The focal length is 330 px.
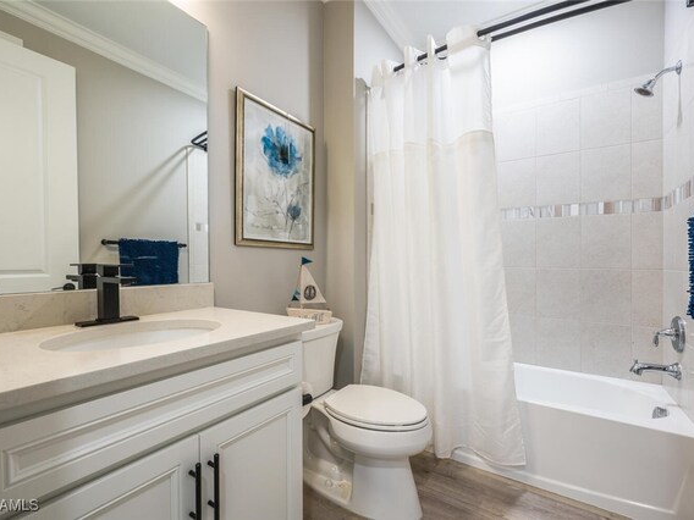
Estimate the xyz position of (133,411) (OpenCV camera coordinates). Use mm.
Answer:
(-422, 301, 647)

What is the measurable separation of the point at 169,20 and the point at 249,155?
56 cm

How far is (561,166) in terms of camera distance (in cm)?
213

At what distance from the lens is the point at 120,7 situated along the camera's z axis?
1135 mm

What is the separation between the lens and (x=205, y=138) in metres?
1.37

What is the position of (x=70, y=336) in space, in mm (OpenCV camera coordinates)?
(-746, 206, 881)

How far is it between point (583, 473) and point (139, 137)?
2325 millimetres

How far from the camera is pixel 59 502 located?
0.55m

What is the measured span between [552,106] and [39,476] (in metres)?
2.80

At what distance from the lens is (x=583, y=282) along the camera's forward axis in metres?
2.04

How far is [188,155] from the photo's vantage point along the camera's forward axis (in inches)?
52.1

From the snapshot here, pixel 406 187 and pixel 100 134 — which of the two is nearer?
pixel 100 134

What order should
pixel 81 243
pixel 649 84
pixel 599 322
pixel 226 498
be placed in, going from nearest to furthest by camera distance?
pixel 226 498 → pixel 81 243 → pixel 649 84 → pixel 599 322

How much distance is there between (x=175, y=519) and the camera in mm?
726

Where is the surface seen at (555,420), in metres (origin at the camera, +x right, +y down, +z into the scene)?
(0.98, 0.76, 1.55)

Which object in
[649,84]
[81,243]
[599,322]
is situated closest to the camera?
[81,243]

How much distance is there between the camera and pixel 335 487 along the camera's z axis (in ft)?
4.96

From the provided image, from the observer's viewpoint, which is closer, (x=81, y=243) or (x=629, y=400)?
(x=81, y=243)

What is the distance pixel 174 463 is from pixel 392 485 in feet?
3.31

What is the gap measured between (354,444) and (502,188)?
1946 mm

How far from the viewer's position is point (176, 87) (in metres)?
1.28

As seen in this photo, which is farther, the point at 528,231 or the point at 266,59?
the point at 528,231

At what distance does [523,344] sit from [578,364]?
1.03 feet
